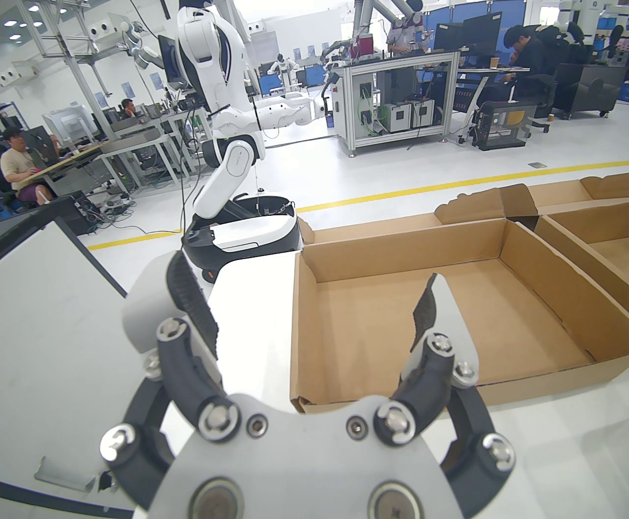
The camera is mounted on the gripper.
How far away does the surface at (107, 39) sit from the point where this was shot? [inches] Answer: around 106.1 in
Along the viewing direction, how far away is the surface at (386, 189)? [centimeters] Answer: around 214.3 cm
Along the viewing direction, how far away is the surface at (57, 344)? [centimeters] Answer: around 34.6 cm
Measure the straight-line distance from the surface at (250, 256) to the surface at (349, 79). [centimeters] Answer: around 234.4 cm
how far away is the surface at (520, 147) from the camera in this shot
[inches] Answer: around 93.9 in
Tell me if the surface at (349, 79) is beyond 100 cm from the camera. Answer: yes
